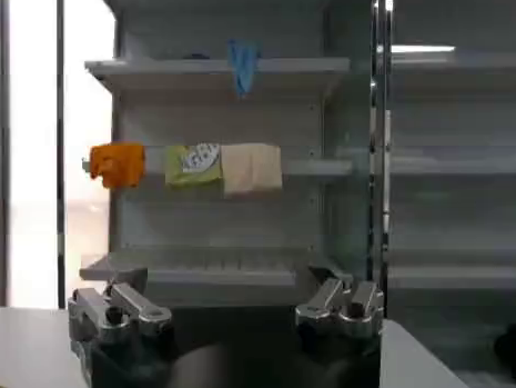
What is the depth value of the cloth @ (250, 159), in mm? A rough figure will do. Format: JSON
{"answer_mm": 1192}
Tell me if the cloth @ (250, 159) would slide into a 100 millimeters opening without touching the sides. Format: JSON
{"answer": false}
